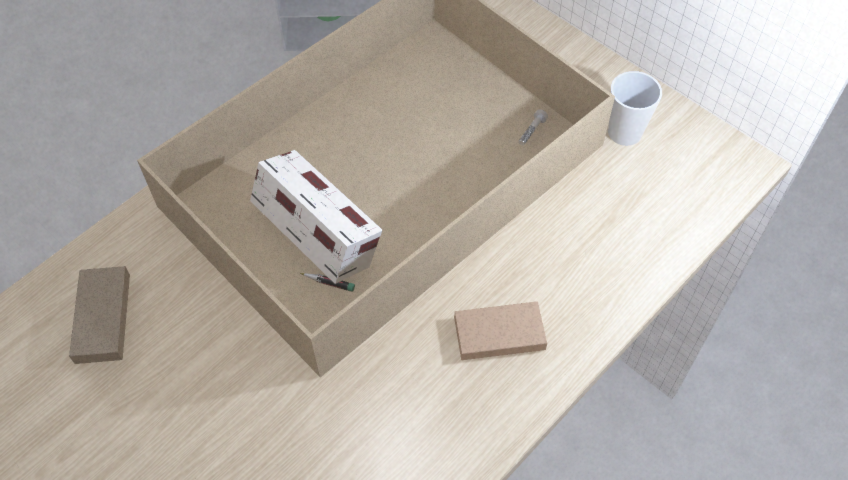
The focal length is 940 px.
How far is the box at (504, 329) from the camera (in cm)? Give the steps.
Real size: about 12.2 cm
Endpoints: (457, 335), (542, 325)
Apparent size = sqrt((542 - 457)^2 + (335 - 325)^2) = 86 px
Depth = focal length * real size / apparent size = 940 * 12.2 / 86 = 133.3 cm
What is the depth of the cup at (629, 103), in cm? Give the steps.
Real size: about 11.4 cm
Endpoints: (612, 138), (645, 73)
Apparent size = sqrt((645 - 612)^2 + (138 - 73)^2) = 73 px
Depth = focal length * real size / apparent size = 940 * 11.4 / 73 = 146.8 cm
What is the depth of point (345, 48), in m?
1.558
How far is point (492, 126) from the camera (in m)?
1.559
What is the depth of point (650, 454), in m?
2.236
